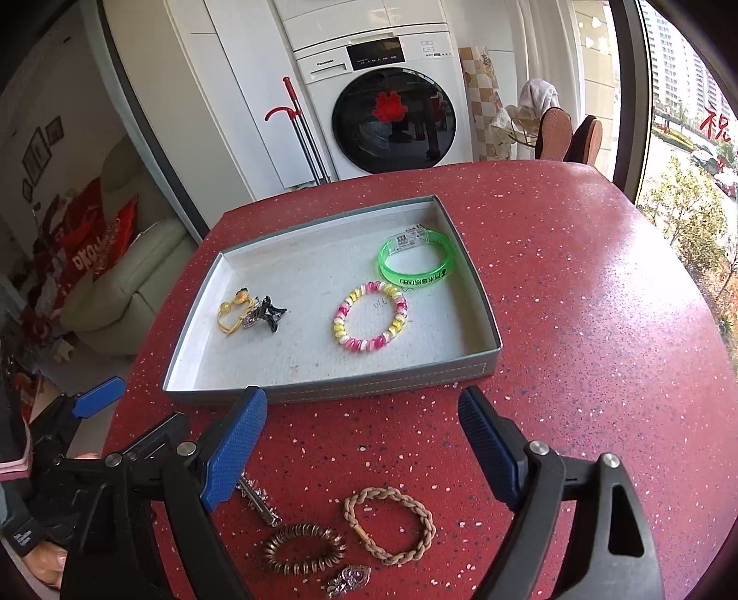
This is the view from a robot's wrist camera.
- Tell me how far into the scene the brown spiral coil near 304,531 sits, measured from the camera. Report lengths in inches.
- 5.4in
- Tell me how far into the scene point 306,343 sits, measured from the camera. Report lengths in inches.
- 10.0in
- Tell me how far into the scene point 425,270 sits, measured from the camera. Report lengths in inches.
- 10.7in
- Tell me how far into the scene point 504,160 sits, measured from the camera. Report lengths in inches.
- 15.7in
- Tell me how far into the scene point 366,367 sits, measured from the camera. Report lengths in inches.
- 8.8in
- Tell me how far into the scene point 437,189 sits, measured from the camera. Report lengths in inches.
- 14.9in
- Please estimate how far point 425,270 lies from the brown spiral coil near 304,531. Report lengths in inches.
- 9.6in
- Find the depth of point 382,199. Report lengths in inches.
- 15.6in
